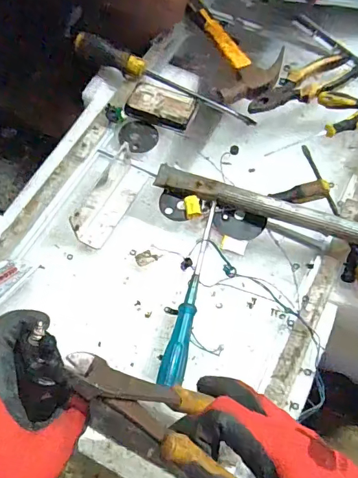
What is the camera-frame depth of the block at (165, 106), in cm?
61.2
